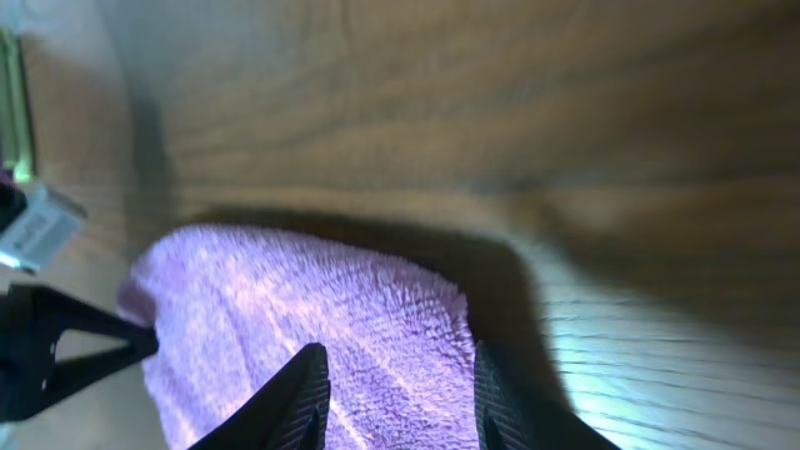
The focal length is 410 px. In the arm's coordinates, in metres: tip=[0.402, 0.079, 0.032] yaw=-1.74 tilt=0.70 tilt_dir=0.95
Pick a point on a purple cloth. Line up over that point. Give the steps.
Purple cloth: pixel (245, 291)
Going straight down, the gripper lands at: (461, 329)
Offset right in the image ≈ -0.115 m
Offset up in the image ≈ -0.012 m (measured parallel to the ground, though from here the point appears above the landing spot)
Image right, in the arm's axes = (cos(yaw), sin(yaw)) = (cos(-1.74), sin(-1.74)) = (-0.168, -0.986)
Image up, in the arm's axes = (-sin(yaw), cos(yaw)) = (0.986, -0.168)
Move = offset right × image right + offset up × image up = -0.115 × (-0.168, -0.986) + (-0.012) × (0.986, -0.168) = (0.007, 0.115) m
New position = tip + move = (0.402, 0.079) + (0.007, 0.115) = (0.409, 0.194) m
Length of the move = √(0.007² + 0.115²) = 0.115 m
Lined up before the move (within 0.02 m)? 0.115 ≥ 0.02, so no
